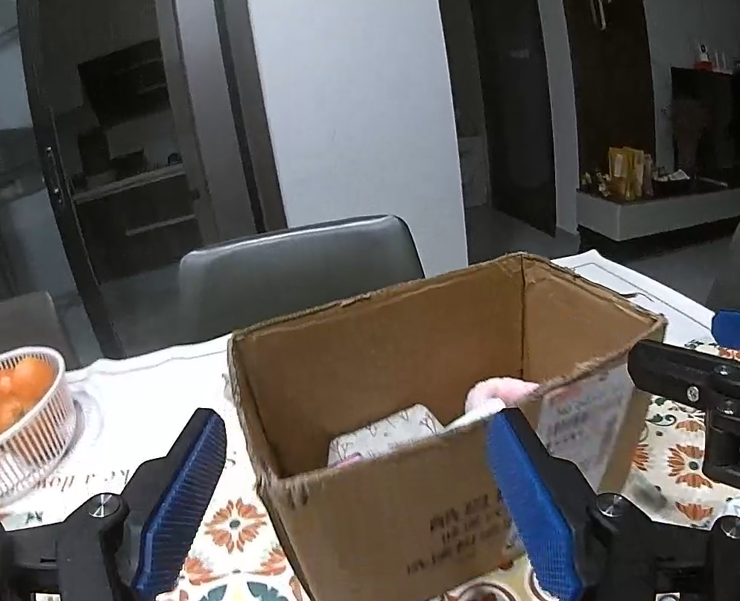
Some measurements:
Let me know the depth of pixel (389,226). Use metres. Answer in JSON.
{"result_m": 0.67}

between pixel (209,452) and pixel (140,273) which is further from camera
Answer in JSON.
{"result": "pixel (140,273)"}

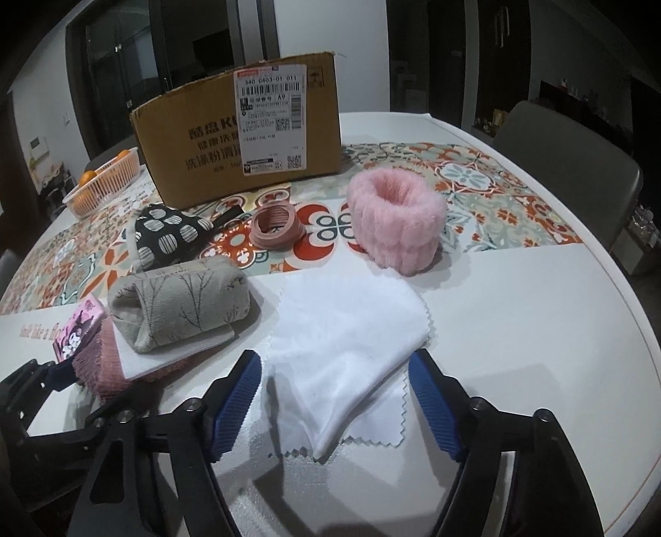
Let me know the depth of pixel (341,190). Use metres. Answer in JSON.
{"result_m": 0.26}

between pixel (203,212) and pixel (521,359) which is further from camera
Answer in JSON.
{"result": "pixel (203,212)"}

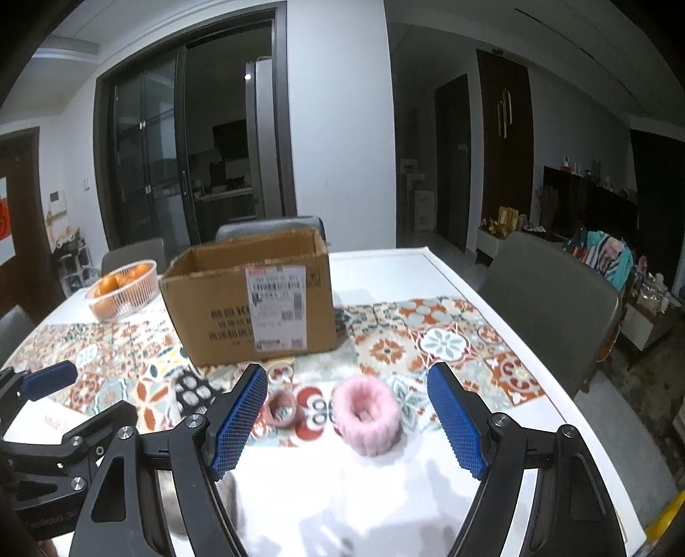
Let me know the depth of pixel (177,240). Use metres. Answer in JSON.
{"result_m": 1.58}

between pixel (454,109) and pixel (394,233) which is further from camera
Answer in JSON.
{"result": "pixel (454,109)"}

